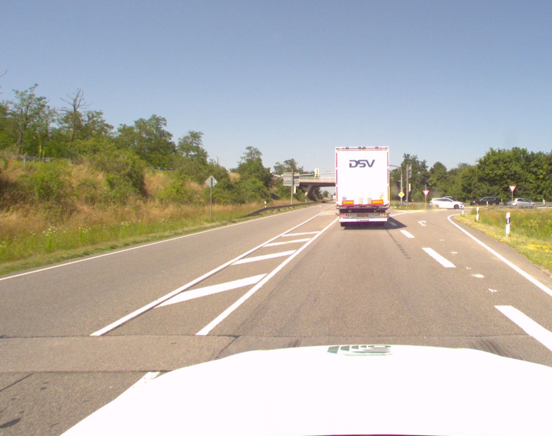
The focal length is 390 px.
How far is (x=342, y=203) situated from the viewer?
18.3 m

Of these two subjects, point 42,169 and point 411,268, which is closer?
point 411,268

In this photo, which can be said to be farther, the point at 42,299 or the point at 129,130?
the point at 129,130

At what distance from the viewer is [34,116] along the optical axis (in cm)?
4027

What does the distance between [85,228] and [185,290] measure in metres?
10.2

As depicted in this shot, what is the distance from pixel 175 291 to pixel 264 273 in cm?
187

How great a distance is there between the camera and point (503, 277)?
677 cm

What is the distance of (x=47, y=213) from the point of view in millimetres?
20307

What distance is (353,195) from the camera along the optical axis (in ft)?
60.8

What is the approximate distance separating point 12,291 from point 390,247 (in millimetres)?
8824

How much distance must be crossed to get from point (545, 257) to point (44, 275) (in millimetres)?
11261

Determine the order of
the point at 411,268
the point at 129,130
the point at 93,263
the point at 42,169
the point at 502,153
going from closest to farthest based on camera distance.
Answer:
the point at 411,268 < the point at 93,263 < the point at 42,169 < the point at 502,153 < the point at 129,130

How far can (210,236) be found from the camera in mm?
17403

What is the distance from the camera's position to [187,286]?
7408 mm

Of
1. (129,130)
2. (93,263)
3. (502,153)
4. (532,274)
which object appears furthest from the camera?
(129,130)

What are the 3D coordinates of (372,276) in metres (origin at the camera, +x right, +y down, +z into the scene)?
(1.93, 1.13, 7.48)

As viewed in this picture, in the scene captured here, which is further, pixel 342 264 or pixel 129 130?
pixel 129 130

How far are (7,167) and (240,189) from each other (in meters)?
27.5

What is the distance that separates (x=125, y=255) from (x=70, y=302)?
5.42m

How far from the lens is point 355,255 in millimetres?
10304

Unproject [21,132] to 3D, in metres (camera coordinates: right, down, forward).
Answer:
(-21.87, -7.61, 39.81)

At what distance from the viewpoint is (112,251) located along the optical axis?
44.2 ft

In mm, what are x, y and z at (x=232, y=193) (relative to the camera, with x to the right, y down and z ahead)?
(-4455, -2811, 46810)
